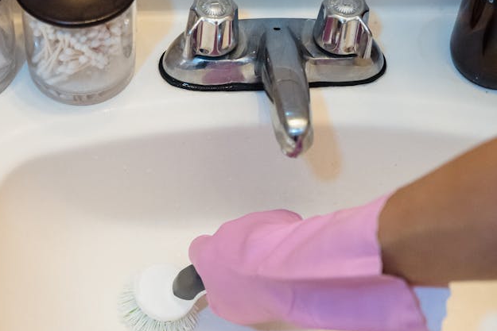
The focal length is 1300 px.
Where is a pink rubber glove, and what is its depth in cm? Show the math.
Location: (307, 272)
Edges: (188, 253), (448, 292)
Size in the image = √((448 − 188)² + (292 − 253)²) = 263 px
Real size ≈ 17.1 cm
Distance from the camera = focal length × real size / size in the image = 1300 × 17.1 / 263 = 84.5 cm
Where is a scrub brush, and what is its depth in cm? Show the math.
Location: (163, 303)
Edges: (129, 327), (198, 275)
Size in the image = √((198 − 129)² + (327 − 275)²) = 86 px
Real size ≈ 6.6 cm
Distance from the camera = focal length × real size / size in the image = 1300 × 6.6 / 86 = 99.8 cm
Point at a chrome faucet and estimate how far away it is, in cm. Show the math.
Location: (275, 55)
Edges: (163, 55), (382, 57)
Size in the image = √((382 − 163)² + (57 − 55)²) = 219 px
Real size ≈ 16.8 cm
Distance from the camera = focal length × real size / size in the image = 1300 × 16.8 / 219 = 99.7 cm
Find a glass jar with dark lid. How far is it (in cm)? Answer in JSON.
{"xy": [79, 13], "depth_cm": 90.5}
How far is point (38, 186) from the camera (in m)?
0.989
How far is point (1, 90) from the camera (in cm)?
99.2
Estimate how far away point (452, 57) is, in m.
1.037
